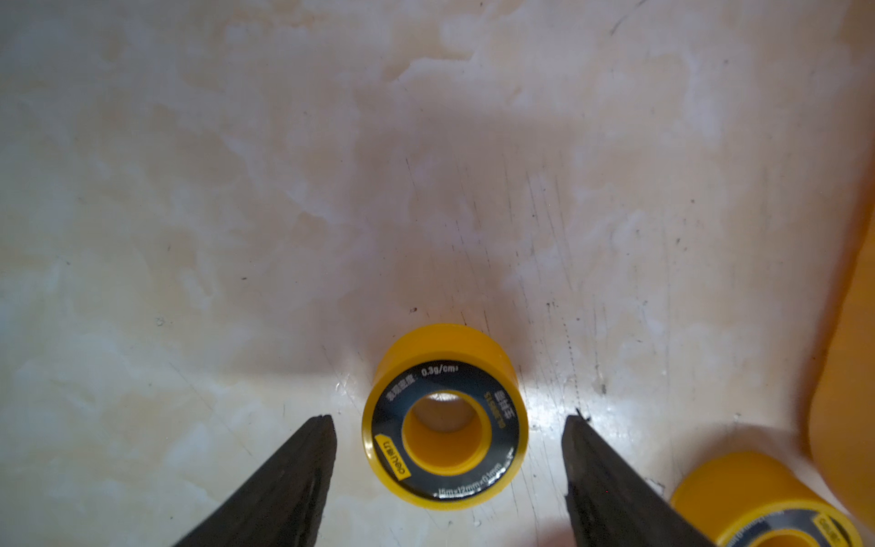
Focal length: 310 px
Question: In the camera's view, which way would the matching spool at (743,498) need to slide to line up with the black-faced yellow spool at (445,458): right or left?
Answer: left

Question: Horizontally speaking, is the black-faced yellow spool at (445,458) between the matching spool at (743,498) and the left edge of the image?
Answer: yes

